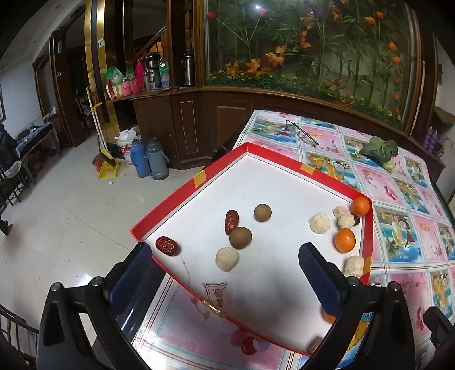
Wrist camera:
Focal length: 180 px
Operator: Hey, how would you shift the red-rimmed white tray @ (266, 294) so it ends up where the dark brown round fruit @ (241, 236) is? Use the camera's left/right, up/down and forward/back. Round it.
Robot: left 2cm; up 5cm; forward 3cm
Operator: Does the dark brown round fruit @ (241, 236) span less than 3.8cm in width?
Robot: yes
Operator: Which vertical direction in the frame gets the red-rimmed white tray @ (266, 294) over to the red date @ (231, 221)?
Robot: up
